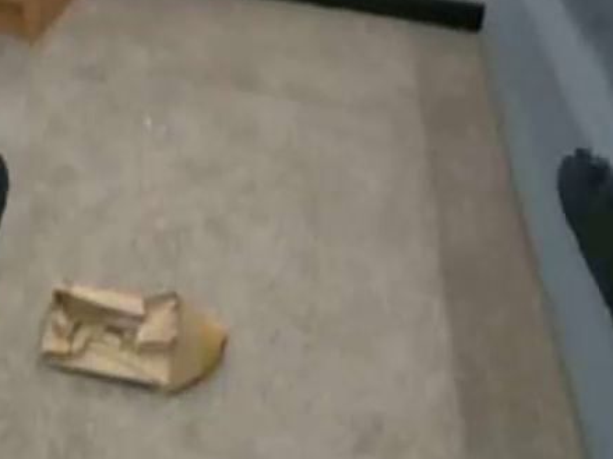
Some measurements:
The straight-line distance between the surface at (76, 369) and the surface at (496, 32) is 82.3 centimeters.
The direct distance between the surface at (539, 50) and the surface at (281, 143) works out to 36.8 centimeters.
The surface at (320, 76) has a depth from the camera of 120.4 centimeters.
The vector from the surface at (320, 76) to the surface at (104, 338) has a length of 65.5 centimeters.
